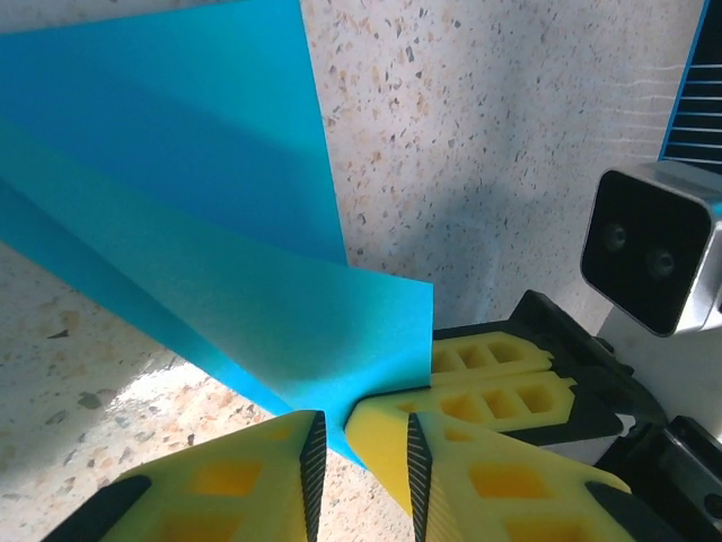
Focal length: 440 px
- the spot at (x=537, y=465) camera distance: 2.7 in
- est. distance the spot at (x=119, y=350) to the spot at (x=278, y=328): 1.4 in
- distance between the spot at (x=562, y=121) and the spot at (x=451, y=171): 4.5 in
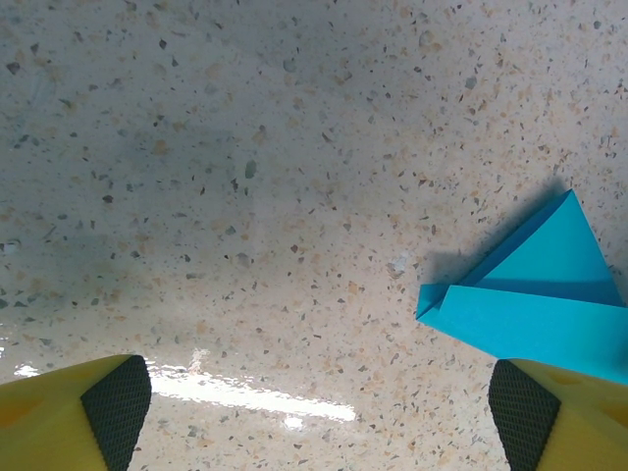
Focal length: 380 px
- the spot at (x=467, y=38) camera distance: 5.2 in
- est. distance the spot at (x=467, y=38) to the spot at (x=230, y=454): 6.7 in
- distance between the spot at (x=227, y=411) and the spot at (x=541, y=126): 6.3 in
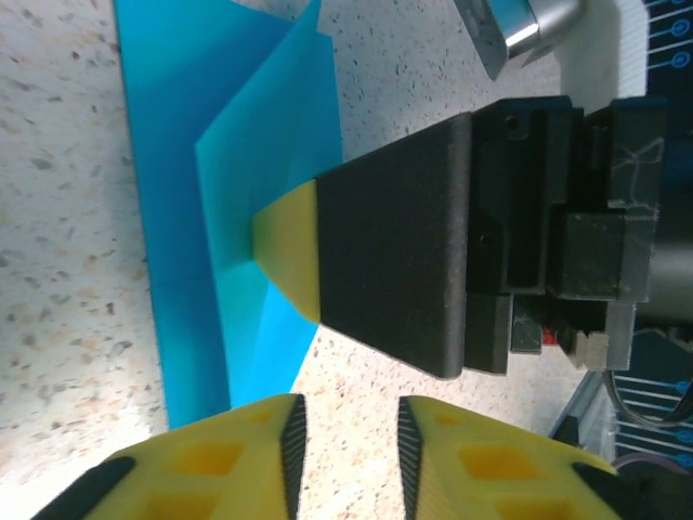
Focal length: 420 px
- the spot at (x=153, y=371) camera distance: 5.1 in
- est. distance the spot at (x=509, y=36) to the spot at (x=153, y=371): 5.7 in
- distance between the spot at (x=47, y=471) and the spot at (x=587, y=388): 21.7 in
